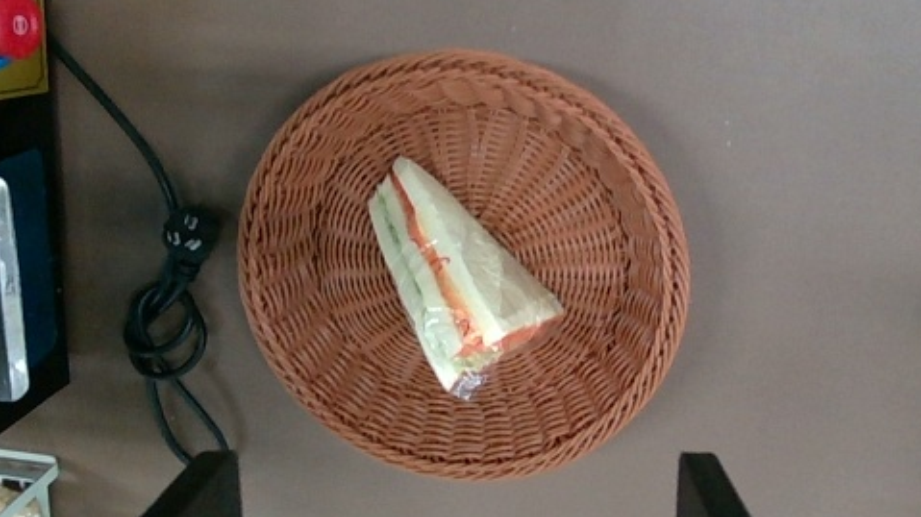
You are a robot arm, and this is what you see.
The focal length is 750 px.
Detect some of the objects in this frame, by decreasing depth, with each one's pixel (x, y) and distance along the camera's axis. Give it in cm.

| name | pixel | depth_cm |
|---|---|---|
| brown wicker basket | [548, 168] | 49.5 |
| wrapped sandwich | [468, 302] | 42.2 |

